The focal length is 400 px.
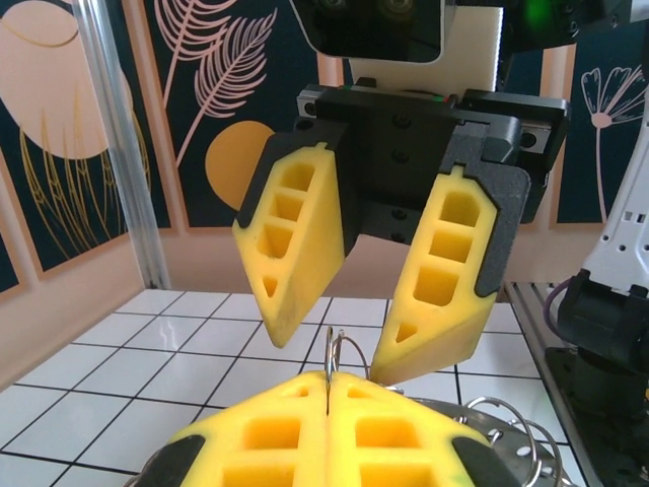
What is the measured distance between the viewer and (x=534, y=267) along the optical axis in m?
0.709

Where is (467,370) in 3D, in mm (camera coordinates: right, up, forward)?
(185, -159, 509)

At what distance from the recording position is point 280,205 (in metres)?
0.135

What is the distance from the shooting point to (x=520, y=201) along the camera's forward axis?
4.48 inches

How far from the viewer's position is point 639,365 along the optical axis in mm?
356

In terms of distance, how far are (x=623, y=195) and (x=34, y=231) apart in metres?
0.786

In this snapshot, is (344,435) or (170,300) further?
(170,300)

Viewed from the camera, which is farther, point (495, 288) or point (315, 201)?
point (315, 201)

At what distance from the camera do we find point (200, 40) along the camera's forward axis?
71.1 centimetres

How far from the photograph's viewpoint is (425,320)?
0.107 meters

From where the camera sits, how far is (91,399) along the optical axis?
1.687 ft

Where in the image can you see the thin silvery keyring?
(331, 355)

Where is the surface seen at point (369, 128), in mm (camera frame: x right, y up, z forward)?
(17, 43, 147)

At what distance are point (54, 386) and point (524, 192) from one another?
0.641m

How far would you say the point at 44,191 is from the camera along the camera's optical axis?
652mm

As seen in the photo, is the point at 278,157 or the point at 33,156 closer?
the point at 278,157

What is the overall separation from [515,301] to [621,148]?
28.6cm

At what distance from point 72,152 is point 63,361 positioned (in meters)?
0.360
